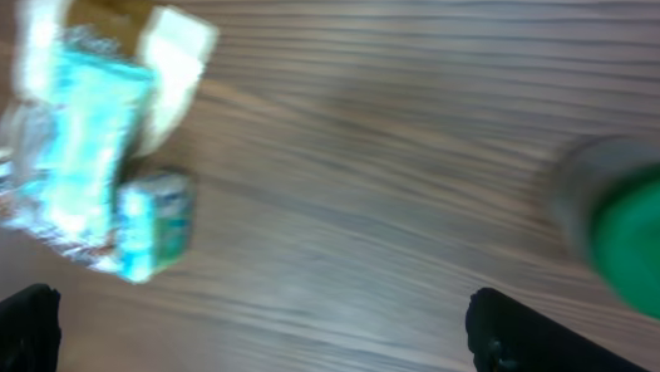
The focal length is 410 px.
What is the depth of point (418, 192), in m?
0.273
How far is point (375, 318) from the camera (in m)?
0.304
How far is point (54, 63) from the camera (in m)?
0.300
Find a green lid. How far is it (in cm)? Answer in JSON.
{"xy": [635, 228], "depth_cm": 16.5}
